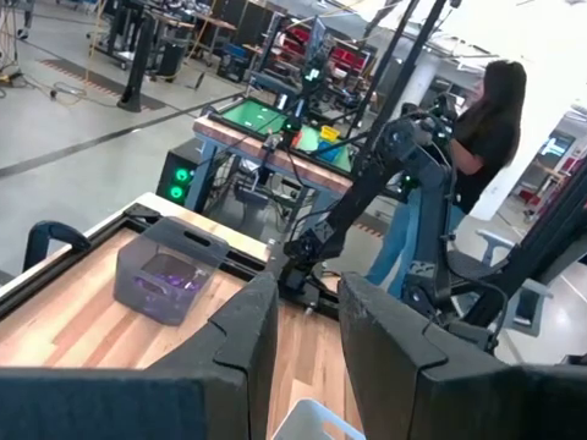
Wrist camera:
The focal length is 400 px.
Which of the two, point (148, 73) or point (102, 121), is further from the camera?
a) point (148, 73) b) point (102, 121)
a) point (148, 73)
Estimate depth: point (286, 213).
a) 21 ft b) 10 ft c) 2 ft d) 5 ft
b) 10 ft
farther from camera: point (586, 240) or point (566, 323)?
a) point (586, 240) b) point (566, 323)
b) point (566, 323)
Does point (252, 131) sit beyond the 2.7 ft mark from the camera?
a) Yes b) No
a) Yes
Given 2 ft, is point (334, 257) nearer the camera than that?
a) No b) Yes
a) No
